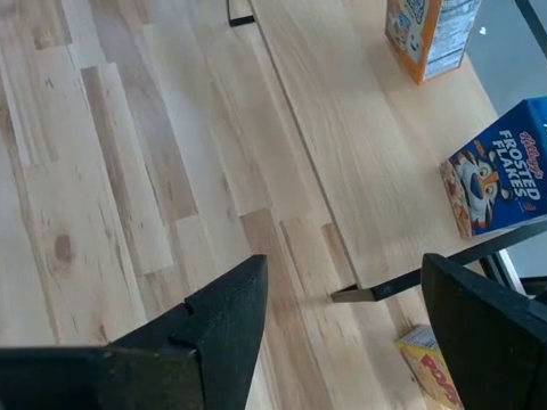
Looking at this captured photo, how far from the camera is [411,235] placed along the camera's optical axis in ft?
1.028

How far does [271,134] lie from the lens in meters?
0.492

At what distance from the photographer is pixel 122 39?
517 mm

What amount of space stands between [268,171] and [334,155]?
16.1 cm

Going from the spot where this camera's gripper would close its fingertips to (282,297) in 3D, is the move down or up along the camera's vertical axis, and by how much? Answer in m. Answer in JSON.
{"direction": "down", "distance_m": 0.091}

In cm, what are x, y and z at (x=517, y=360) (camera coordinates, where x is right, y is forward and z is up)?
(4.2, 5.9, -2.7)

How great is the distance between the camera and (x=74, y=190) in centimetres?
46.3

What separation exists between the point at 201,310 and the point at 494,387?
59mm

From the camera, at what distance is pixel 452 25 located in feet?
0.904

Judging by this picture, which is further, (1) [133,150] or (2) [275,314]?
(1) [133,150]

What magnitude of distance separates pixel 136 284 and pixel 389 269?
0.288 metres

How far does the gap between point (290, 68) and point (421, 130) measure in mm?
137

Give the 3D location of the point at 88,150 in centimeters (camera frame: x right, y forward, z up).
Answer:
(-22.3, 47.6, 6.6)

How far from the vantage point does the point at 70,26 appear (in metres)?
0.518

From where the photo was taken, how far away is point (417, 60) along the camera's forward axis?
1.063ft

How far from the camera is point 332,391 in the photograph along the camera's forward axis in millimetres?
416

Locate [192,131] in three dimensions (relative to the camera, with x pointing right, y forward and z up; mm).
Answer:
(-102, 488, 94)

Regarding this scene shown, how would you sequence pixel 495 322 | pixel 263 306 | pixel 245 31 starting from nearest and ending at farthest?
pixel 495 322
pixel 263 306
pixel 245 31

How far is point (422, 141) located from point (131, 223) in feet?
1.110

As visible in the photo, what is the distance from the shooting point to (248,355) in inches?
3.46

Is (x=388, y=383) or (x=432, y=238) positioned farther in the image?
(x=388, y=383)

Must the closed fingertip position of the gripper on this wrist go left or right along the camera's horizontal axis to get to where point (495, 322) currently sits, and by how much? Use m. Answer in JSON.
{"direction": "right", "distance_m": 0.019}

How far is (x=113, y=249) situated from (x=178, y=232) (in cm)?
7.4

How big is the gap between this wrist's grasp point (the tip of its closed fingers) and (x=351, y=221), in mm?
212

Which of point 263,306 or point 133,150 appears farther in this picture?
point 133,150

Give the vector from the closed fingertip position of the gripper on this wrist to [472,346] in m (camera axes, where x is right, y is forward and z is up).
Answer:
(0.019, -0.033, -0.012)

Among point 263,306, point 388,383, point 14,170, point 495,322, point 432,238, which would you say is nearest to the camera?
point 495,322
